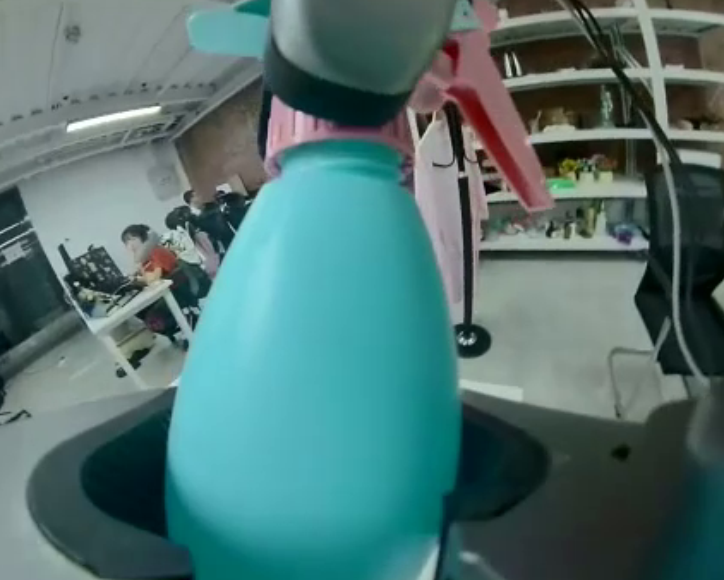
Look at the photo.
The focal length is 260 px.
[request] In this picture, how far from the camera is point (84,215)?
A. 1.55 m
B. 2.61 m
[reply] B
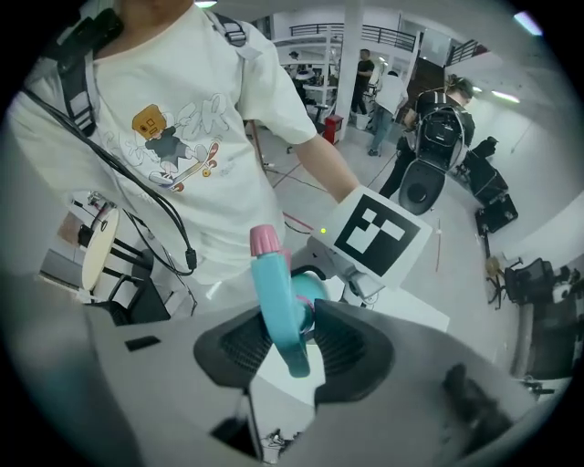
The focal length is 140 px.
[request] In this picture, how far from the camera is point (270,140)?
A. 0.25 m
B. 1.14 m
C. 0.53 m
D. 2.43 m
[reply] D
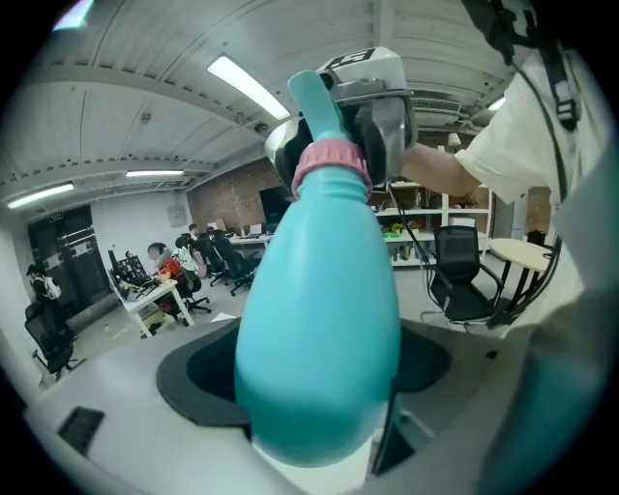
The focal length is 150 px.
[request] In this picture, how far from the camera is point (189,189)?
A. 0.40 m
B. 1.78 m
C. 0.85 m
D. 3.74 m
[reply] D
